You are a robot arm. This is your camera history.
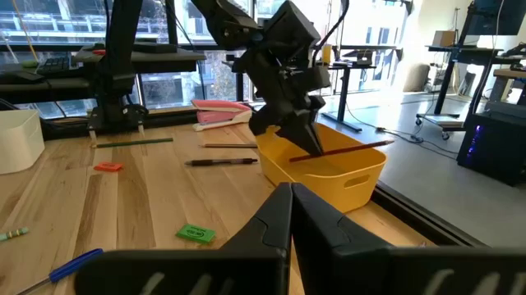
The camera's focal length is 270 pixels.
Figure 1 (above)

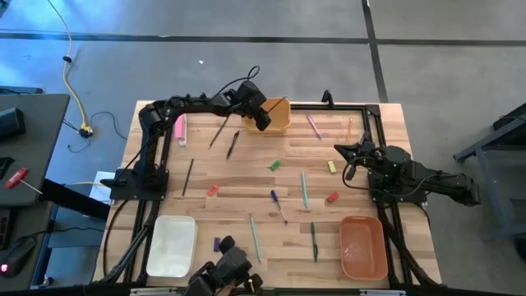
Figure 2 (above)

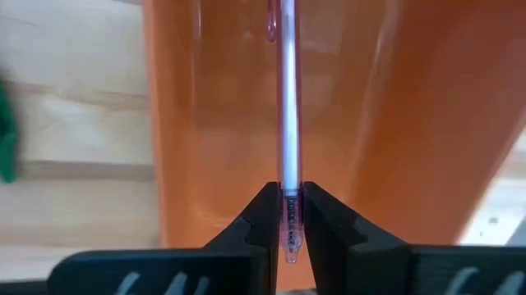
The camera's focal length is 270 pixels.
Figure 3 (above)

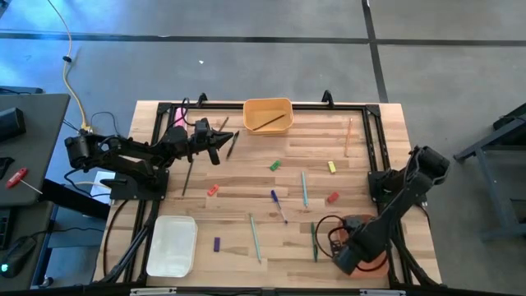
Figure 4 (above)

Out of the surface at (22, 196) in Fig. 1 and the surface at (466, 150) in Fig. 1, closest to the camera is the surface at (22, 196) in Fig. 1.
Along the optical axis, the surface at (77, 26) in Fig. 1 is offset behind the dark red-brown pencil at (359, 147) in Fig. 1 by 230 cm.
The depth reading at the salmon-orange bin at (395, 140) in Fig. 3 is 17 cm.
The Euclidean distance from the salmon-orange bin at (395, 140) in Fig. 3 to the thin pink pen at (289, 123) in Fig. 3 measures 10 cm.
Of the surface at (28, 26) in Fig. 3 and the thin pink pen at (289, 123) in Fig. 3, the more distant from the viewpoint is the surface at (28, 26) in Fig. 3.
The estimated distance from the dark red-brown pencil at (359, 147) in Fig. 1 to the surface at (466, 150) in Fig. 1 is 262 cm.
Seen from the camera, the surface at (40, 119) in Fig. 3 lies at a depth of 14 cm.
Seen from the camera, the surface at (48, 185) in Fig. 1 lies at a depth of 44 cm.
